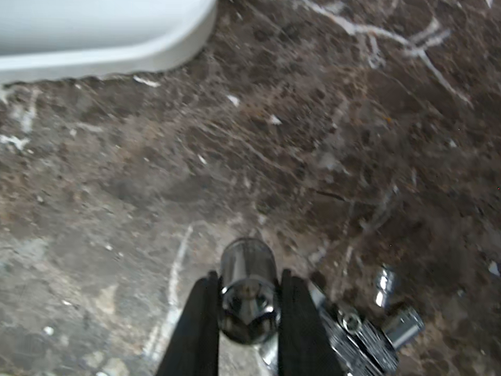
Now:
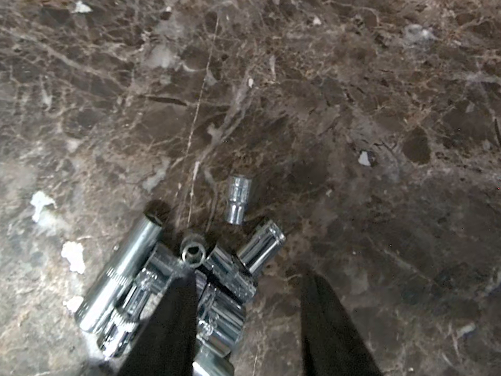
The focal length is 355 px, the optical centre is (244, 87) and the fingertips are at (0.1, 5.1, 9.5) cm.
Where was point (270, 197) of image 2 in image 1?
[409, 288]
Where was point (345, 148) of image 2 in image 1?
[475, 255]
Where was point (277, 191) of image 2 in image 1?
[414, 283]
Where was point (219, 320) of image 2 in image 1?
out of view
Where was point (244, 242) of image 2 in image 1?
[387, 321]
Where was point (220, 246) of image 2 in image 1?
[368, 320]
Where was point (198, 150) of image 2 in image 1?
[351, 238]
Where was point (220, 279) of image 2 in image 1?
[368, 348]
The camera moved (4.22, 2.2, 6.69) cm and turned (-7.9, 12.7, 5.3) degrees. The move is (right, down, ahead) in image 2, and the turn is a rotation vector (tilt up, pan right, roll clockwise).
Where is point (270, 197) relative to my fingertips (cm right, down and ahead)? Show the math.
Same point in image 1: (409, 288)
Lens distortion: small
With the camera's turn undone = (409, 288) rotated by (7.9, -12.7, -5.3) degrees = (327, 205)
Disparity in x = 327 − 270 = 57 px
Pixels from centre = 327 − 244 = 83 px
Depth = (focal length × move right − pixels from centre × move ahead) ÷ disparity = (355 × 4.22 − 83 × 6.69) ÷ 57 = (1498.1 − 555.27) ÷ 57 = 942.83 ÷ 57 = 16.5 cm
Right of the camera ≈ 1.2 cm
Down from the camera ≈ 4.8 cm
Offset = (right, down, depth) − fingertips = (1.2, 4.8, 16.5) − (0.1, 5.1, 9.5) = (1.1, -0.3, 7.0) cm
Is that point where the fingertips would close? no
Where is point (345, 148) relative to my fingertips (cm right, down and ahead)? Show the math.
Same point in image 1: (475, 255)
Lens distortion: small
With the camera's turn undone = (475, 255) rotated by (7.9, -12.7, -5.3) degrees = (378, 169)
Disparity in x = 378 − 345 = 33 px
Pixels from centre = 378 − 244 = 134 px
Depth = (focal length × move right − pixels from centre × move ahead) ÷ disparity = (355 × 4.22 − 134 × 6.69) ÷ 33 = (1498.1 − 896.46) ÷ 33 = 601.64 ÷ 33 = 18.2 cm
Right of the camera = (x − centre x) × depth ÷ focal length = (345 − 244) × 18.2 ÷ 355 = 5.2 cm
Down from the camera = (y − centre y) × depth ÷ focal length = (148 − 87) × 18.2 ÷ 355 = 3.1 cm
Offset = (right, down, depth) − fingertips = (5.2, 3.1, 18.2) − (0.1, 5.1, 9.5) = (5.1, -2.0, 8.7) cm
Is that point where the fingertips would close? no
